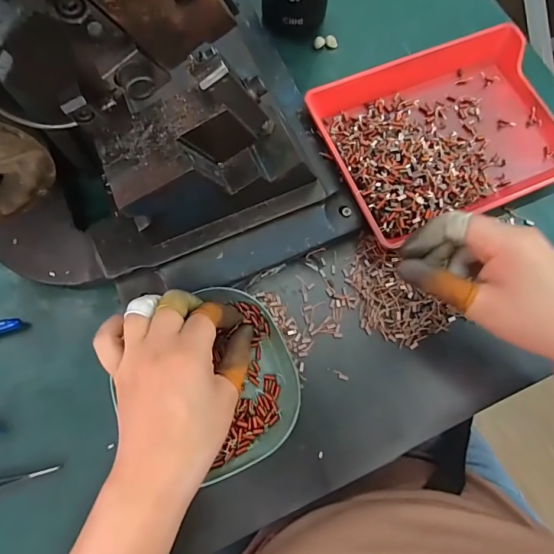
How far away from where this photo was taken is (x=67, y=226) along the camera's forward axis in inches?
13.12

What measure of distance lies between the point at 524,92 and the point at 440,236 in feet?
0.831

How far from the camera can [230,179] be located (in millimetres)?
300

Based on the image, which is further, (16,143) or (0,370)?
(0,370)

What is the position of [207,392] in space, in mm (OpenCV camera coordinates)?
(-44, 73, 260)

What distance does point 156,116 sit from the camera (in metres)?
0.252

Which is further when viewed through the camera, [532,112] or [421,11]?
[421,11]

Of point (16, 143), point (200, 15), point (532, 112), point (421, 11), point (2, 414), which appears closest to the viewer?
point (200, 15)

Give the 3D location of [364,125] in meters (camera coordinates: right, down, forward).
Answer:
(0.089, -0.155, 0.389)

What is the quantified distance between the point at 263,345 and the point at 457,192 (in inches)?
8.90

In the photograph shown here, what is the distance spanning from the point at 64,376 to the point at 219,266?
0.157 metres

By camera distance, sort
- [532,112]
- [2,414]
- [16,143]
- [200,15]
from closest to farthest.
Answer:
[200,15], [16,143], [2,414], [532,112]

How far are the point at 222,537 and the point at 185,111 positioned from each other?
0.306 meters

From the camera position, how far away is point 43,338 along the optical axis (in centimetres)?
34.0

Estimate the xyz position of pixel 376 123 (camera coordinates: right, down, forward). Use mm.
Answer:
(102, -157, 389)

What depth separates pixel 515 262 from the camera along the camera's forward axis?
9.68 inches

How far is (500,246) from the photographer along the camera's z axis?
0.251 m

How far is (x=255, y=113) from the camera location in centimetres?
26.7

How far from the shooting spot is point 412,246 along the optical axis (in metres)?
0.296

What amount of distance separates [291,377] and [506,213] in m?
0.261

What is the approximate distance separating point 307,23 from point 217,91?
0.247 meters

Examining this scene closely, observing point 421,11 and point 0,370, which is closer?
point 0,370

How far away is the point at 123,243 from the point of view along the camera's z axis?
0.323 m
